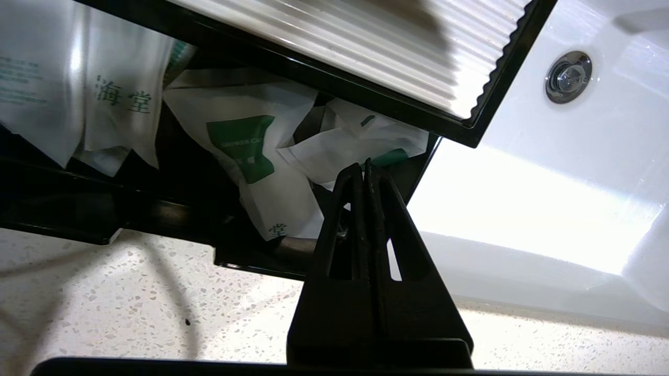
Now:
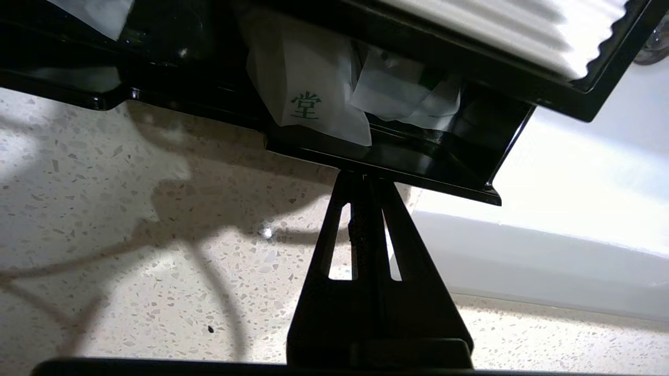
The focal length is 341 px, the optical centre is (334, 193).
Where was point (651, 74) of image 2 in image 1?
[566, 111]
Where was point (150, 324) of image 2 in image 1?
[105, 326]
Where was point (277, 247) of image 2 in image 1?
hidden
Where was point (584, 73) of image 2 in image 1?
[468, 115]
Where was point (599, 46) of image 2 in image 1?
[477, 99]
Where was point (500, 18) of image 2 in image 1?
[403, 73]
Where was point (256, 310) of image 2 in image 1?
[211, 312]
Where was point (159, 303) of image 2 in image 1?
[116, 304]
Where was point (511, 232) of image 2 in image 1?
[451, 245]
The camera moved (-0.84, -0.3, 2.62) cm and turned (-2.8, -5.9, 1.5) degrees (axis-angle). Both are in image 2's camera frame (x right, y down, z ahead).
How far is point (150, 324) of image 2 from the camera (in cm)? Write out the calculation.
Same point in image 1: (105, 326)
Lens distortion: small
Corrected for the turn = (105, 326) rotated by (2.8, 5.9, -1.5) degrees = (159, 305)
Disparity in y = 305 - 324 = -19 px
Pixels from centre = 305 - 193 = 112 px
Depth = (focal length × move down - pixels from centre × move ahead) / disparity = (341 × (-0.3) - 112 × 2.62) / (-19) = (-102.3 - 293.44) / (-19) = -395.74 / (-19) = 20.8 cm
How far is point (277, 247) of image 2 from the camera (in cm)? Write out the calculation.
Same point in image 1: hidden, so can't triangulate
Estimated depth ≈ 19.6 cm
